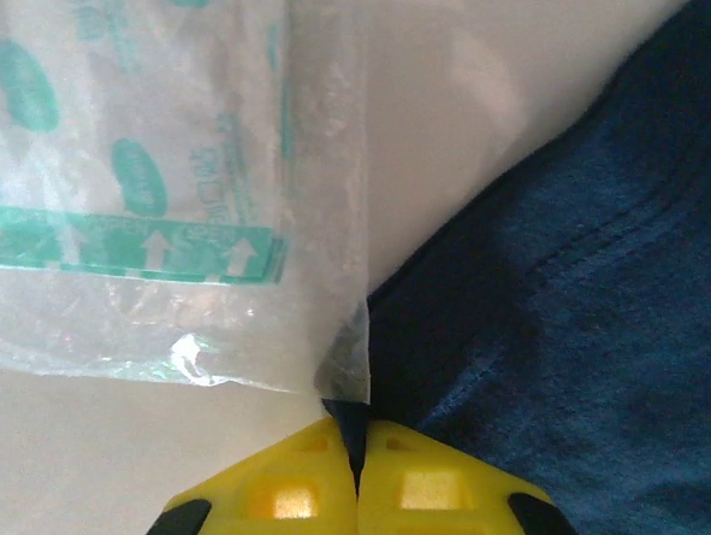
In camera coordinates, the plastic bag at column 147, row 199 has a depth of 72 millimetres.
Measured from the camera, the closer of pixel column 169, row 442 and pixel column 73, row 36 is pixel column 73, row 36.
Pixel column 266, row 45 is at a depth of 66 millimetres.
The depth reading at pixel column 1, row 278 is 77 millimetres.
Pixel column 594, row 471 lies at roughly 92 millimetres from the camera.
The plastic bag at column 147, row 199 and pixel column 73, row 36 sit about 24 millimetres from each other.
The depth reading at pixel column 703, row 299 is 82 millimetres.
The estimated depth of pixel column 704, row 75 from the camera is 71 millimetres.
